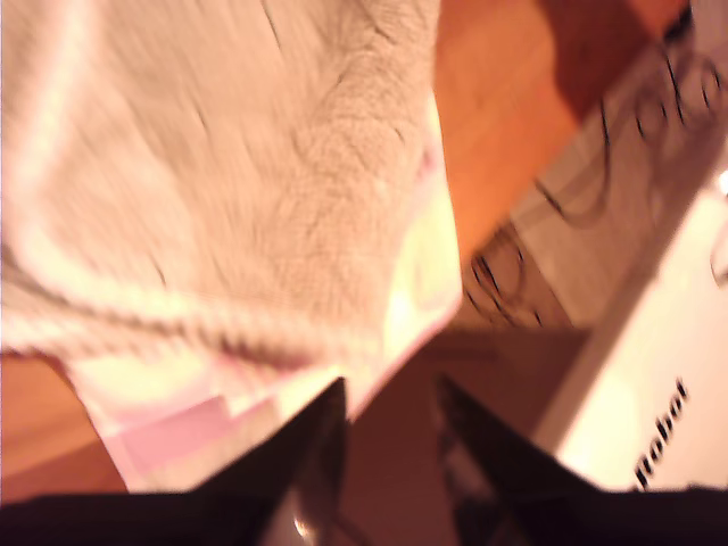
Can you tell me which is farther away, the towel located at 228,172 or pixel 44,56?
A: pixel 44,56
B: the towel located at 228,172
Answer:
B
distance from camera to pixel 347,164?
A: 11 centimeters
B: 6 centimeters
C: 22 centimeters
D: 42 centimeters
Answer:
C
Looking at this photo, is pixel 43,115 farther from the camera than pixel 324,187?
A: No
B: Yes
Answer:
A
Based on this photo, what's the distance between the towel located at 228,172 and pixel 279,319?
A: 1 centimeter
B: 6 centimeters
C: 4 centimeters
D: 2 centimeters
Answer:
B
Checking: how far is pixel 279,319 from my camera right now?
A: 14 centimeters
B: 20 centimeters
Answer:
B
